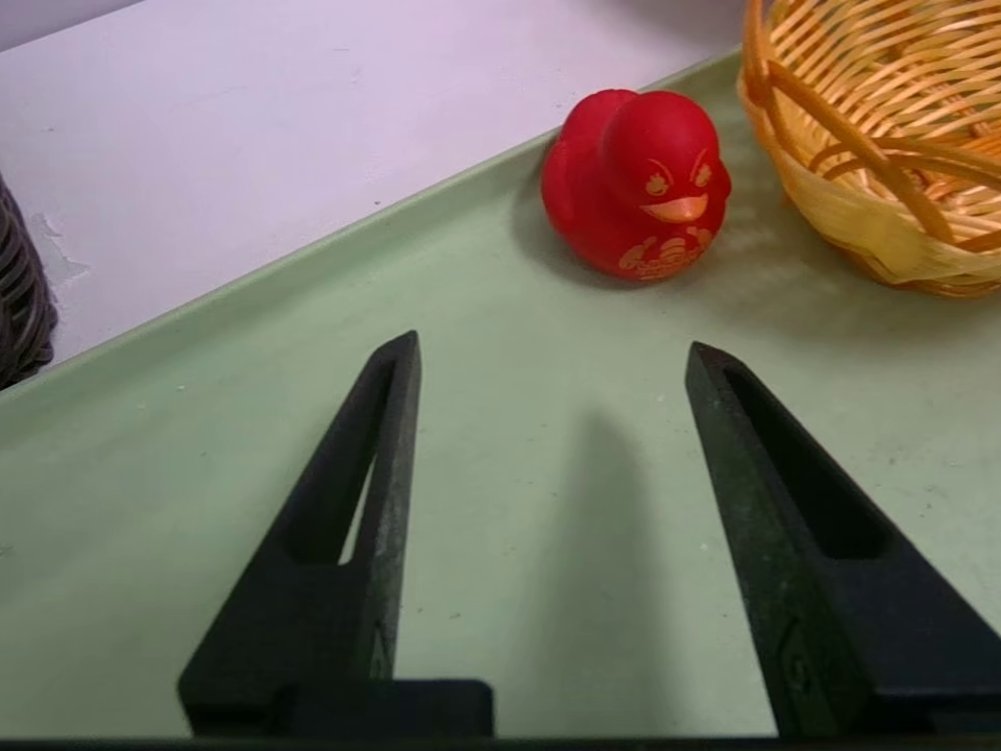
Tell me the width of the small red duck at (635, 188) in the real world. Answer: Close to 4.3 cm.
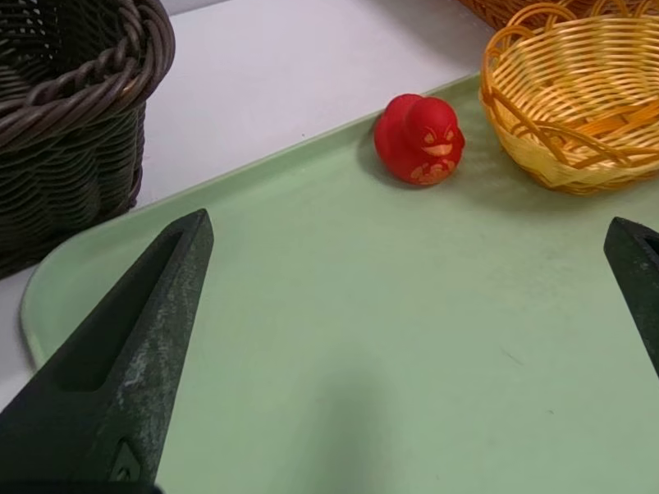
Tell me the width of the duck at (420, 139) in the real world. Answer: Close to 4.7 cm.
